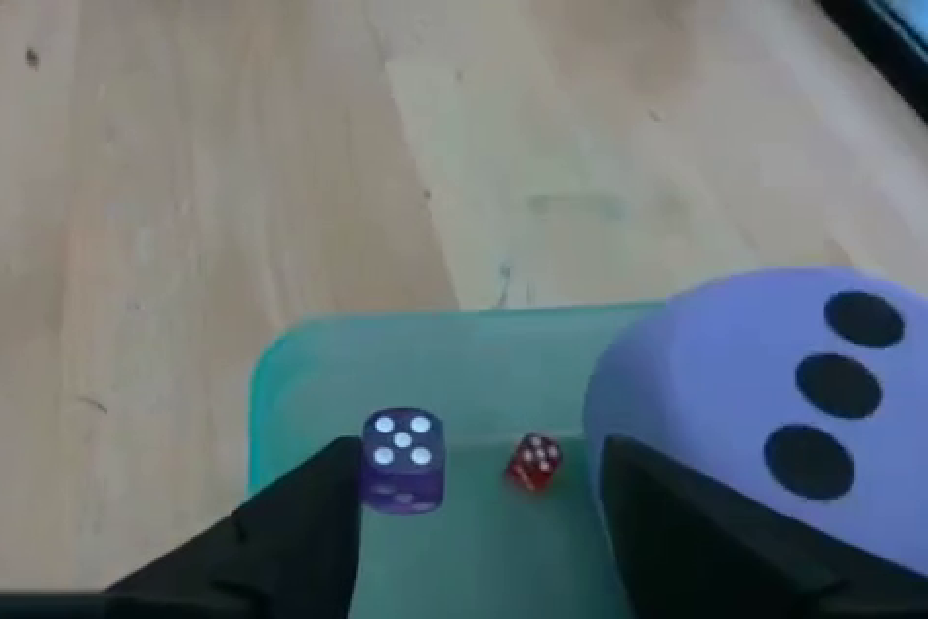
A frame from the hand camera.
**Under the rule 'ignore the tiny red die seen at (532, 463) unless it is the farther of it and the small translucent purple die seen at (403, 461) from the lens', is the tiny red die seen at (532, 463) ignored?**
no

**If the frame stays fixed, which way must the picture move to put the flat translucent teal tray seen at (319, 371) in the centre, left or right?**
right

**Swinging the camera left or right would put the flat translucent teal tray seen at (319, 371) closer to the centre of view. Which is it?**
left

